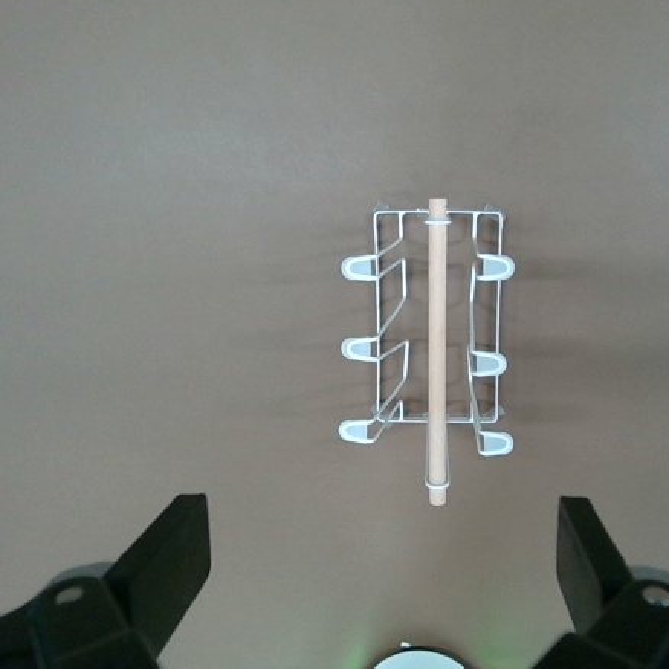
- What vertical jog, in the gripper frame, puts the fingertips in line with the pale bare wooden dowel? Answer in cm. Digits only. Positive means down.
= -11.6
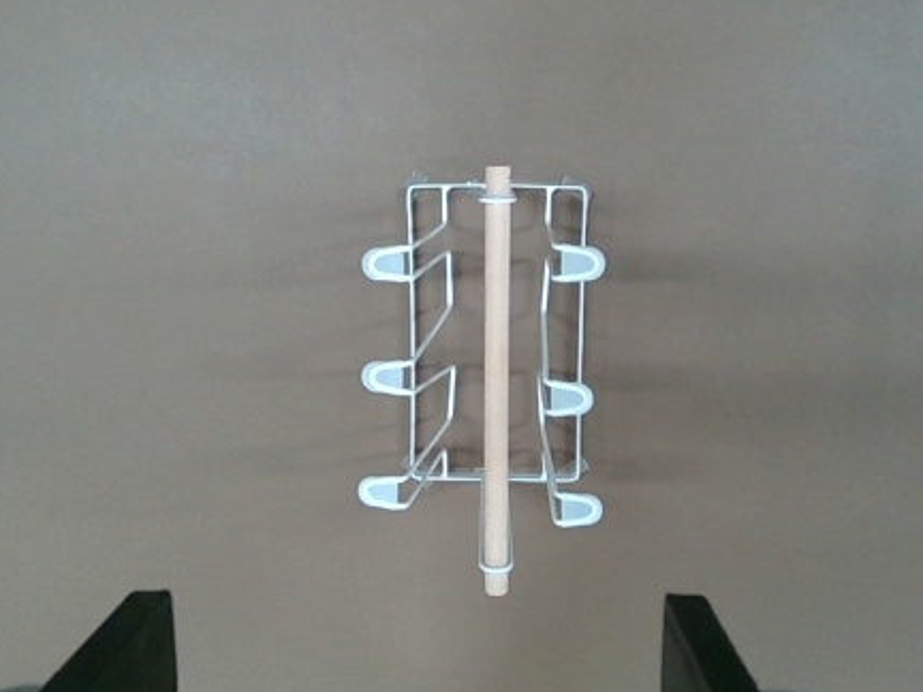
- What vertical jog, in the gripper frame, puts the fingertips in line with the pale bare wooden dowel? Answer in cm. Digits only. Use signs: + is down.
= -12.1
